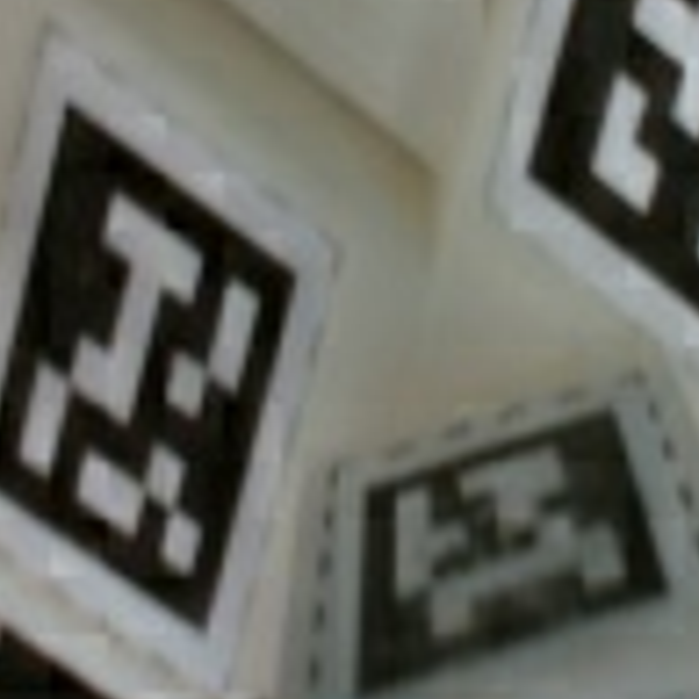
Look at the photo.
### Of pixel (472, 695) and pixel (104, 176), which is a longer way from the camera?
pixel (104, 176)

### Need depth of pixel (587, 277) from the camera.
around 98 mm

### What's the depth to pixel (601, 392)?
around 96 mm

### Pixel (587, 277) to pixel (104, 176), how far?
around 41 mm

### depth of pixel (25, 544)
around 105 mm

